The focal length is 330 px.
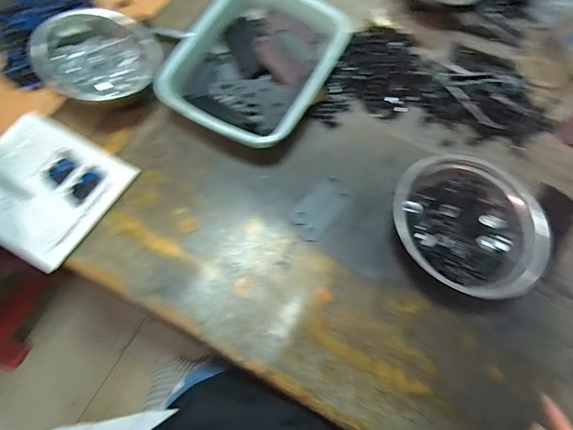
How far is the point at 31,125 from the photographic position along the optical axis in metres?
0.566

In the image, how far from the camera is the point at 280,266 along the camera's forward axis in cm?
51.6

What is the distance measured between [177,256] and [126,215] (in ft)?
0.361

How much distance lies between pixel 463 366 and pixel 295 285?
0.899 ft

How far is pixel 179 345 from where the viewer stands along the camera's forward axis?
3.627 feet

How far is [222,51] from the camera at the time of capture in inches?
24.84

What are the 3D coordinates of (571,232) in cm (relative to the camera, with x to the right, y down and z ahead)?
(48.5, 2.9, 56.3)

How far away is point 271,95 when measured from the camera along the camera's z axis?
59.9 cm

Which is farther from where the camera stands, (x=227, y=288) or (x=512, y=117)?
(x=512, y=117)

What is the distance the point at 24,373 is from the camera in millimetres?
1058

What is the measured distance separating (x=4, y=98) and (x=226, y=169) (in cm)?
41.2

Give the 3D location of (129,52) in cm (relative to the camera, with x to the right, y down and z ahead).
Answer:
(-28.3, -29.2, 60.3)

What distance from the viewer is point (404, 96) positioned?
643 millimetres

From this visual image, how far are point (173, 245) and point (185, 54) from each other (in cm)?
32.8

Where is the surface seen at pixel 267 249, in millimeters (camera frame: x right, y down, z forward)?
(-31, 54, 522)

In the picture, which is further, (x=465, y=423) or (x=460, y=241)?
(x=460, y=241)

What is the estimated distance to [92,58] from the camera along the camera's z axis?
58.1 centimetres

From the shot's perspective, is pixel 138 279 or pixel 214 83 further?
pixel 214 83

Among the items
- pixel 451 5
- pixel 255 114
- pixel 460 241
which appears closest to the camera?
pixel 460 241

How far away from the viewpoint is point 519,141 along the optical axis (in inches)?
24.82

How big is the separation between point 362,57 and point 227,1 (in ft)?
0.902

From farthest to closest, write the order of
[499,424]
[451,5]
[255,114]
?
[451,5]
[255,114]
[499,424]

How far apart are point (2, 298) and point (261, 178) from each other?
994 mm
